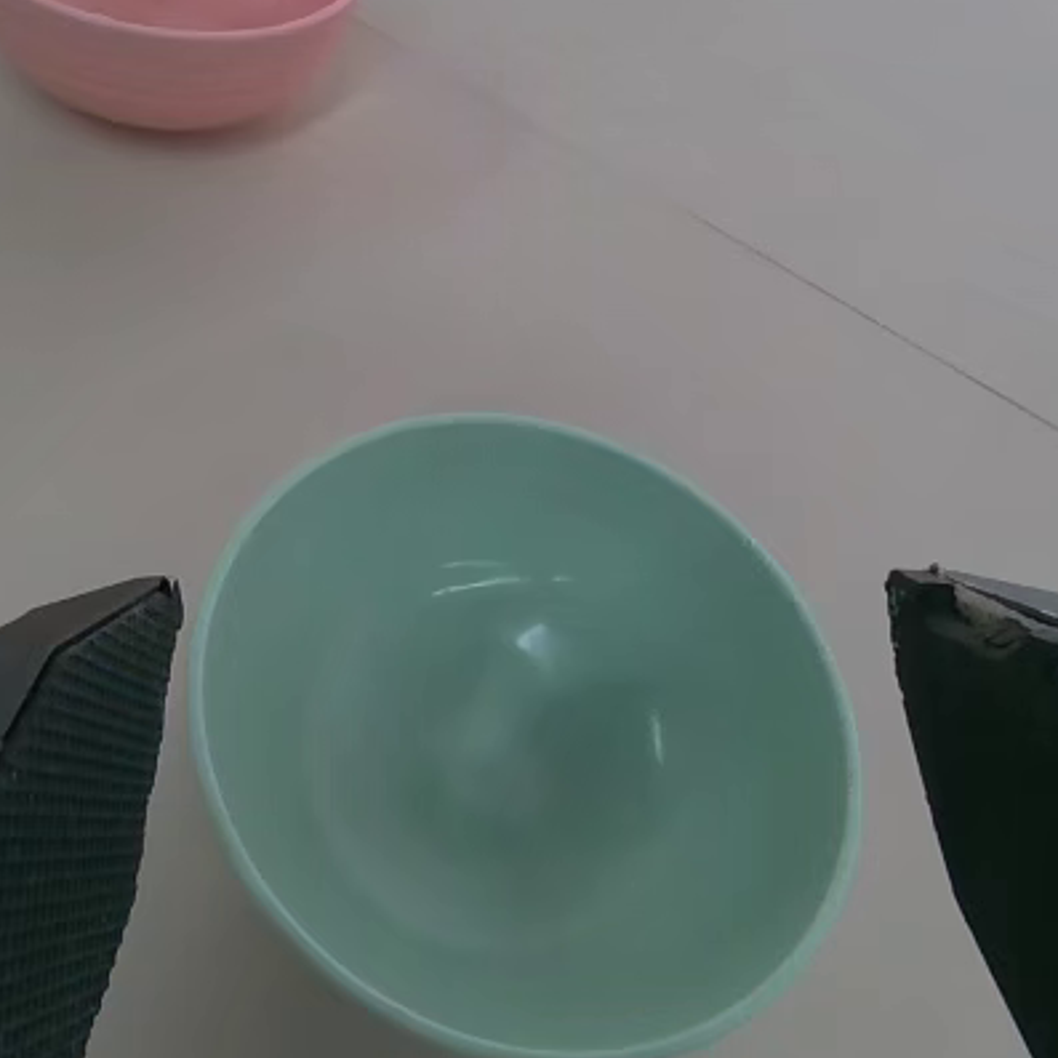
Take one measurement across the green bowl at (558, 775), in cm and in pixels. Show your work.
Real size ≈ 11.8 cm
Opposite edges: (276, 493), (773, 990)
Apparent size = √((773 - 276)² + (990 - 493)²) = 703 px
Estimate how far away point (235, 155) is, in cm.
34.2
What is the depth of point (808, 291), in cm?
38.4
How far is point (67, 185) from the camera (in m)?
0.320
